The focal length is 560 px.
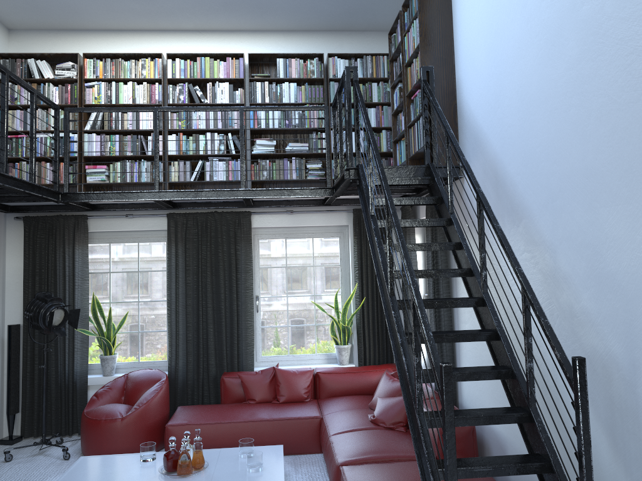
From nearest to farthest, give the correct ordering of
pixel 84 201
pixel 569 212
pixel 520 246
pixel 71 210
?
pixel 569 212
pixel 520 246
pixel 84 201
pixel 71 210

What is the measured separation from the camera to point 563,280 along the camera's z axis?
2949mm

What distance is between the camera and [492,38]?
12.5 ft

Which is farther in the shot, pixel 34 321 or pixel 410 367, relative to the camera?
pixel 34 321

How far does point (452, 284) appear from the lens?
4822mm

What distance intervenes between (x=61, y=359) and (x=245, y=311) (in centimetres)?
202

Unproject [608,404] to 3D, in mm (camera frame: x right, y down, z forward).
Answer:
(1333, 866, 2576)

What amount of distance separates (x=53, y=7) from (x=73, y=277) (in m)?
2.86

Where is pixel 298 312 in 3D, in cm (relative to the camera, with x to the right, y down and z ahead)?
(-26, 110, 647)

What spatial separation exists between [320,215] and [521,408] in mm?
3891

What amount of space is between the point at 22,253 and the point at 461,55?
5.03 m

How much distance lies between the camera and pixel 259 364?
6.37 meters

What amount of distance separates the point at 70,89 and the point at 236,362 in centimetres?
350

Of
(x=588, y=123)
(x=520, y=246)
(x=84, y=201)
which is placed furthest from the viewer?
(x=84, y=201)

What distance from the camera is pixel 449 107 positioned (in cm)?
458

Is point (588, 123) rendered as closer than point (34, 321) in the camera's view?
Yes

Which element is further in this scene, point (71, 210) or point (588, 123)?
point (71, 210)

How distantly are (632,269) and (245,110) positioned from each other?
13.1ft

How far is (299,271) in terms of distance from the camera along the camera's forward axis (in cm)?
651

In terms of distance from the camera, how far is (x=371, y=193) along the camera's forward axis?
3.86 metres

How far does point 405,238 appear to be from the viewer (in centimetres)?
601

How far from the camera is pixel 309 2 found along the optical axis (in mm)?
5887

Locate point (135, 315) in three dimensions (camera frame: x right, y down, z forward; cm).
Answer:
(-211, 111, 632)
